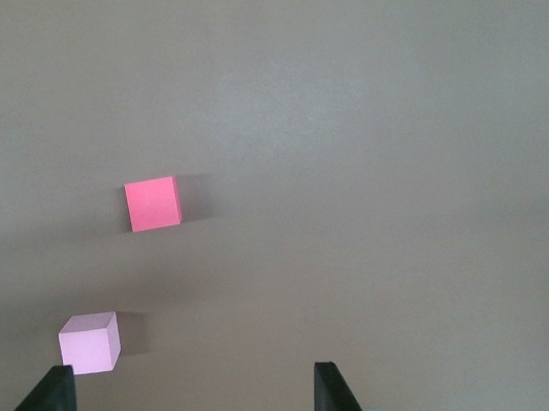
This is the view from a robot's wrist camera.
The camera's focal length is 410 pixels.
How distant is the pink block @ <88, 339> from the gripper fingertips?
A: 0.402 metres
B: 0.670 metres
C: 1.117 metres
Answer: A
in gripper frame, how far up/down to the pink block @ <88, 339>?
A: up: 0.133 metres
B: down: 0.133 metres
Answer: B
